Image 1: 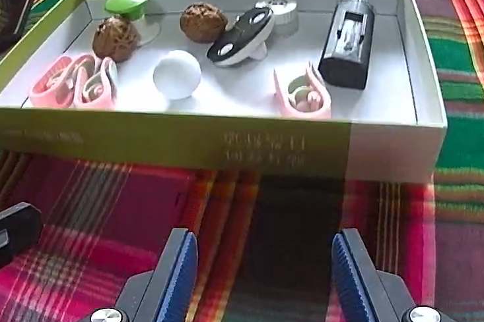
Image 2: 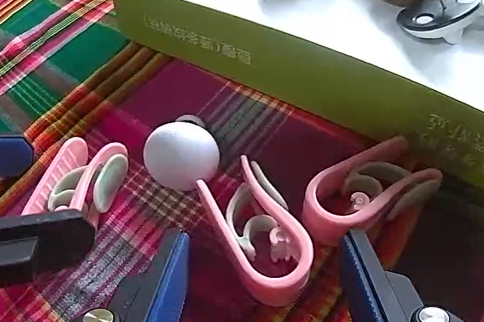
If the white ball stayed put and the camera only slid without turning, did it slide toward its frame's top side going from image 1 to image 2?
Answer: yes
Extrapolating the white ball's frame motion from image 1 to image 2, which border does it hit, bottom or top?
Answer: bottom
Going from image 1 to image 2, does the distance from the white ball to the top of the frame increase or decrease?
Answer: increase
